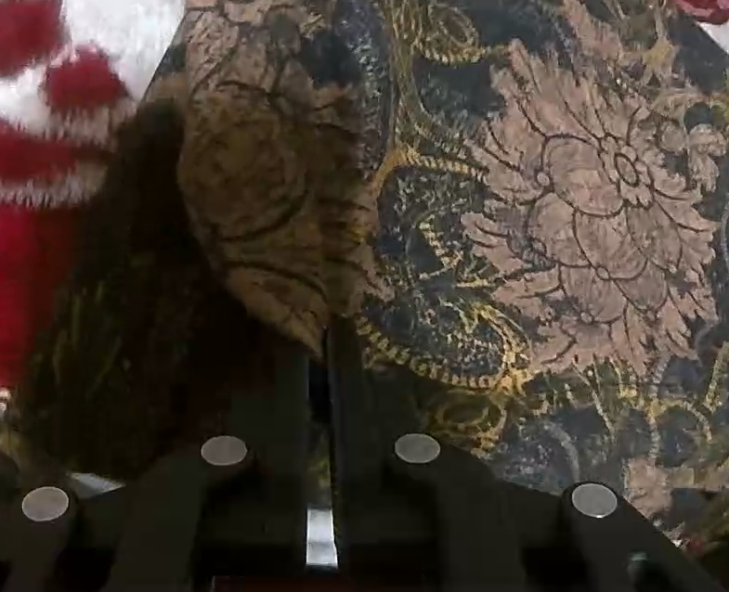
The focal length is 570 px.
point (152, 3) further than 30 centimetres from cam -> No.
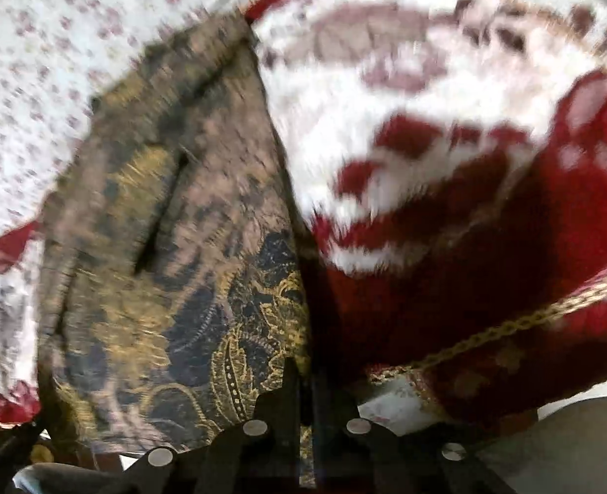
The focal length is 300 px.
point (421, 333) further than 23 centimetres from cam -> No.
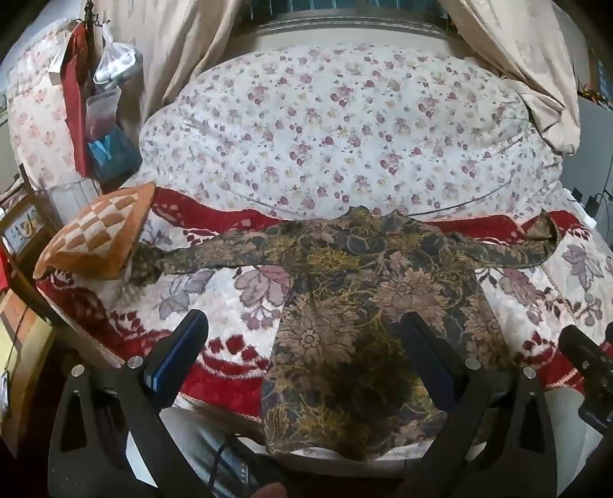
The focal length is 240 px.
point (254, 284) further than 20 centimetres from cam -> Yes.
